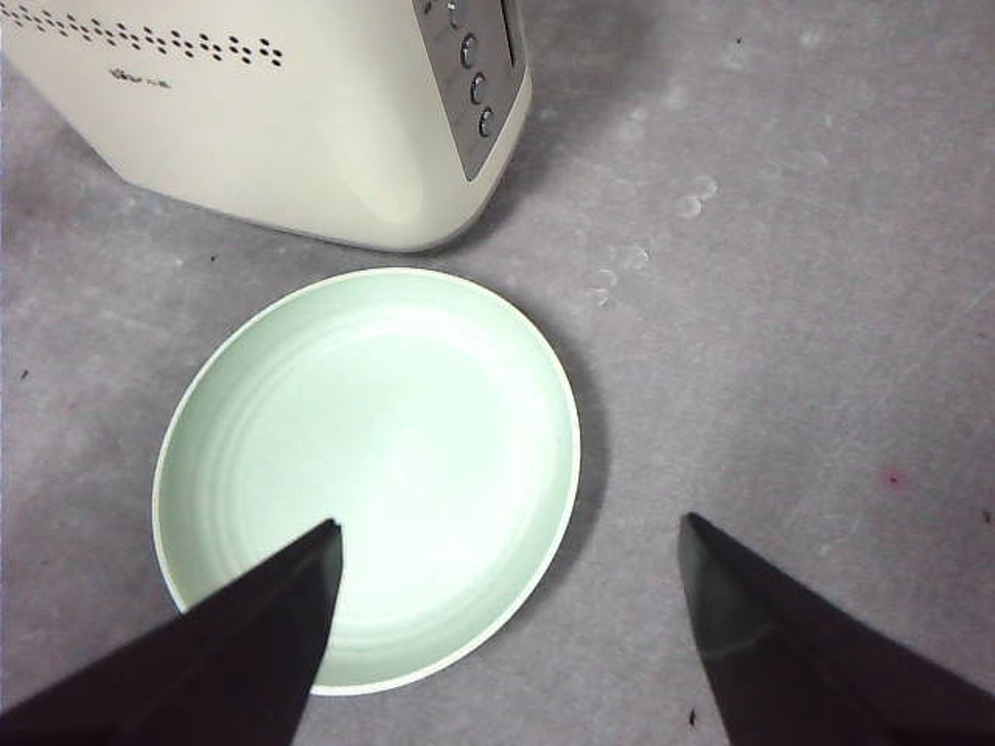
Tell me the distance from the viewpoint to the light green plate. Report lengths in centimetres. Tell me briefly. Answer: 35.2 centimeters from the camera.
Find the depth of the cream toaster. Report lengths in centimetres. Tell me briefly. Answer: About 29.4 centimeters.
